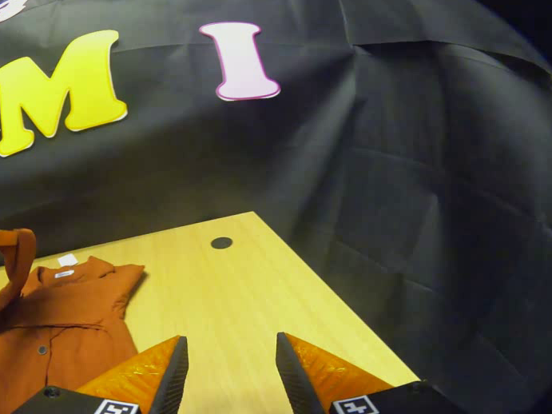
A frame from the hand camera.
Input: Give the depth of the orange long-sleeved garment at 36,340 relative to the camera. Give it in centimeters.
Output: 22.7 centimeters
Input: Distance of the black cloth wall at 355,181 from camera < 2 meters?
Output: yes
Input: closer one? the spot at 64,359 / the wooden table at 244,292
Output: the spot at 64,359
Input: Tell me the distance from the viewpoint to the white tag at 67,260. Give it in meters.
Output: 0.518 meters
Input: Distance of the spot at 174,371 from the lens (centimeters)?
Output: 8.8 centimeters
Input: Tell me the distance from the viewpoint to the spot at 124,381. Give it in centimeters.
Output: 7.0 centimeters
